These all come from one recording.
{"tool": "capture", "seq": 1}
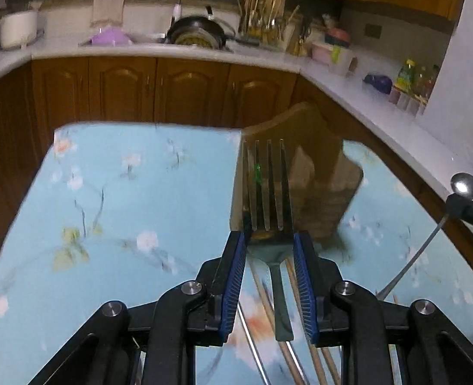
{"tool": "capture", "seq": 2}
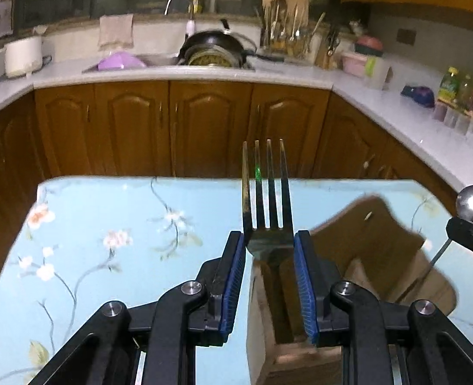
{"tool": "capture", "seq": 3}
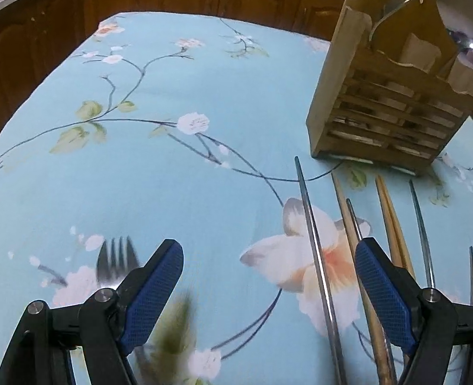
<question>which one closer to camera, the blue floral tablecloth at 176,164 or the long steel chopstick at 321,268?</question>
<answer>the long steel chopstick</answer>
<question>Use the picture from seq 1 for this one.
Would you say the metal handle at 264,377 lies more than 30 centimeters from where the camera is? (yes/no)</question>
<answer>no</answer>
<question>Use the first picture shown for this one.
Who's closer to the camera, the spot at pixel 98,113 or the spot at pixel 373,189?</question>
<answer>the spot at pixel 373,189</answer>
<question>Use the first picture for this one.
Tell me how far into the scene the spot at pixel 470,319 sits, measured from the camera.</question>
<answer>around 26.6 centimeters</answer>
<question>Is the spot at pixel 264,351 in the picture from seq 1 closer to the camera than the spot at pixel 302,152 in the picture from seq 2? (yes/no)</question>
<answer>yes</answer>
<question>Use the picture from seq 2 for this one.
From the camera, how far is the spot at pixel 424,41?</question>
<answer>around 99.3 centimeters</answer>
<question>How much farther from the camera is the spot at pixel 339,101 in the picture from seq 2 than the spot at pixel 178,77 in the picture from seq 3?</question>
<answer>72.1 centimeters</answer>
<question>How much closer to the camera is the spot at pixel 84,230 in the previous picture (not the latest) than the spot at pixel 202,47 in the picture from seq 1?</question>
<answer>82.5 centimeters</answer>
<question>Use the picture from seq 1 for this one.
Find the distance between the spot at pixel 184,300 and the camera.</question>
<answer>around 7.8 centimeters</answer>
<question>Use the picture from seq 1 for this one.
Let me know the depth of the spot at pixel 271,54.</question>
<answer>around 139.1 centimeters</answer>
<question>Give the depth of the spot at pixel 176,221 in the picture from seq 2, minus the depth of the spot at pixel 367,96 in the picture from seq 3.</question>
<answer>19.9 centimeters</answer>
